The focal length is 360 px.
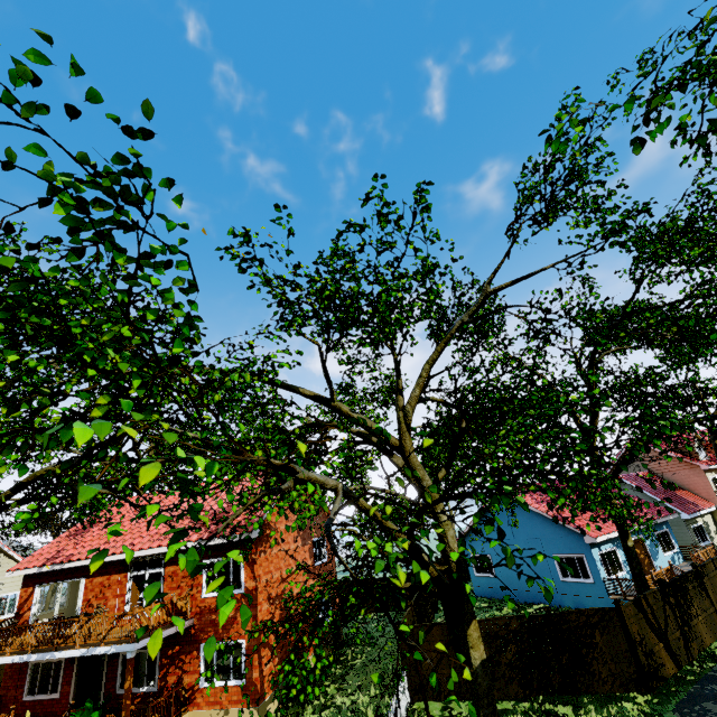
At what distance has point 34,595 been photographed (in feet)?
57.5

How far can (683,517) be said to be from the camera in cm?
2644

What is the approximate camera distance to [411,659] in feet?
45.9

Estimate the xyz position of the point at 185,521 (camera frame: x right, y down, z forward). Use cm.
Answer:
(-849, 800, 1759)

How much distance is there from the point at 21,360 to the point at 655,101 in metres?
6.20

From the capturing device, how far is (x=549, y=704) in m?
12.1

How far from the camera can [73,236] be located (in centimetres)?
237

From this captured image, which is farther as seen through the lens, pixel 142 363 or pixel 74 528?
pixel 74 528

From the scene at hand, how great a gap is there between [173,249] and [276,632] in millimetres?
8679

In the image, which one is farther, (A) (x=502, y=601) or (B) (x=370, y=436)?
(A) (x=502, y=601)

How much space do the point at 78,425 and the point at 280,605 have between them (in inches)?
726

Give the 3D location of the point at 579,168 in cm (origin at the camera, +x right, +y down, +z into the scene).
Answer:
(557, -478, 902)

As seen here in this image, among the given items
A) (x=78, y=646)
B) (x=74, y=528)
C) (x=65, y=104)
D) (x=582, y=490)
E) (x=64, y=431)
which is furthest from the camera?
(x=74, y=528)

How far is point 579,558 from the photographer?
811 inches

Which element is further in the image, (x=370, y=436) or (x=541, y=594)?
(x=541, y=594)

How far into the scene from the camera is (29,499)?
29.1ft

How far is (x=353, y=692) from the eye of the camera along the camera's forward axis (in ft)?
48.2

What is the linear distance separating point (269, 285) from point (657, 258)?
10.3 metres

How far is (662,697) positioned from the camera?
38.0 feet

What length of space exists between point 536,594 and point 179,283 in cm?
2802

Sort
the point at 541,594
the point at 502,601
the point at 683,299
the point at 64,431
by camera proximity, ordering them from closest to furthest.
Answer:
the point at 64,431
the point at 683,299
the point at 541,594
the point at 502,601

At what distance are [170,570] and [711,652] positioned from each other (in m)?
22.1

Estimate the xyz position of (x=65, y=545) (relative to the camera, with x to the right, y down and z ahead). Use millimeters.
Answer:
(-15335, 9764, 18766)
